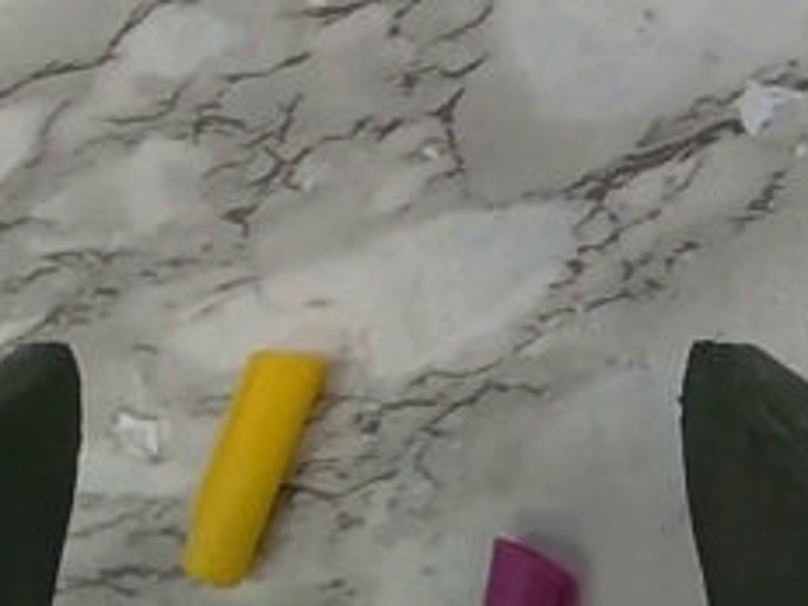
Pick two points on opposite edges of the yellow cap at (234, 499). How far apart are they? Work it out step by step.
Actual span: about 4.1 cm
Opposite edges: (202, 582), (292, 354)
Apparent span = sqrt((292 - 202)^2 + (582 - 354)^2) = 245 px
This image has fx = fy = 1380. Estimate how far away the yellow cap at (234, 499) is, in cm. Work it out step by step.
Distance = focal length * actual span / apparent span = 1380 * 4.1 / 245 = 23.1 cm
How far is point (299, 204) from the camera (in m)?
0.245
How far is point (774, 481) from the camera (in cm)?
11.0
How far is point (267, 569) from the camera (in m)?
0.238
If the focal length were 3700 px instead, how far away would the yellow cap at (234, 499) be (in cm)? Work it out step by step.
Distance = focal length * actual span / apparent span = 3700 * 4.1 / 245 = 61.9 cm
